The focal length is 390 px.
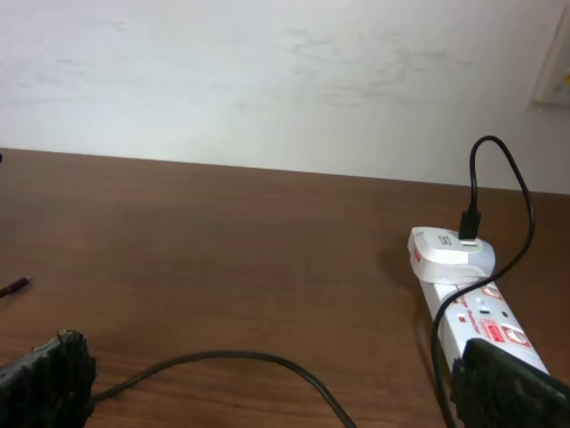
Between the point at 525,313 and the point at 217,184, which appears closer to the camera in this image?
the point at 525,313

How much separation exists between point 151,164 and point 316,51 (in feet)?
1.009

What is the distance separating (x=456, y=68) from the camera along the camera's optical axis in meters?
0.538

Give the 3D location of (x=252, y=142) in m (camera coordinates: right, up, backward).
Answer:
(-0.052, 0.114, -0.609)

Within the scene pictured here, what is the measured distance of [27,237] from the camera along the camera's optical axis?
16.65 inches

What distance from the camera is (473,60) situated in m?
0.532

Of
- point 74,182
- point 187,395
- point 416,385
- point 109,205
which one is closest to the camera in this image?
point 187,395

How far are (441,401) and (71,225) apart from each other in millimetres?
420

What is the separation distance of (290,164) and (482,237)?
0.297 metres

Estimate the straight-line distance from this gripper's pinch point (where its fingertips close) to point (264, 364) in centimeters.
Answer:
21.8

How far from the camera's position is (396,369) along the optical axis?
0.994ft

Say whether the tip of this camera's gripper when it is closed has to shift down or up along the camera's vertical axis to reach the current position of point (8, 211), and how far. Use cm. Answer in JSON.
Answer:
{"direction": "up", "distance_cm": 3.8}

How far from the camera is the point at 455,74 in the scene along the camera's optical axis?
543mm

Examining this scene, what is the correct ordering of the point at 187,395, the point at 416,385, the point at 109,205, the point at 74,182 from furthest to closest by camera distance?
the point at 74,182 → the point at 109,205 → the point at 416,385 → the point at 187,395

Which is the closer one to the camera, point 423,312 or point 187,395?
point 187,395

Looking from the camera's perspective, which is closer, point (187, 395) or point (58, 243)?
point (187, 395)

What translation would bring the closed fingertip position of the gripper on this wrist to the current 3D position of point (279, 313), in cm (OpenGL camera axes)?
(-0.3, -5.5, -25.3)

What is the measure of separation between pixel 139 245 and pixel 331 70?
354mm

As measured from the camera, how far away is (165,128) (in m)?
0.606

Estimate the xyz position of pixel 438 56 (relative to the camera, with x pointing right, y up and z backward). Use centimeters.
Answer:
(21.2, 21.8, -53.3)

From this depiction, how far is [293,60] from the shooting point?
0.546 m

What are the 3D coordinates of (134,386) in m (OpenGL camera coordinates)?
(-0.107, -0.123, -0.272)

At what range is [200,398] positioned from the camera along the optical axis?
0.268 m

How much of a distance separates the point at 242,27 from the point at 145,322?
409 millimetres

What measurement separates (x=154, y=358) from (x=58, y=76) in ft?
1.611

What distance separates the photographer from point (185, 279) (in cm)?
37.9

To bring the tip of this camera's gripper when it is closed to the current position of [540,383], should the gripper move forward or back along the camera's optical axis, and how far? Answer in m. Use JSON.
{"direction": "back", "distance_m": 0.026}
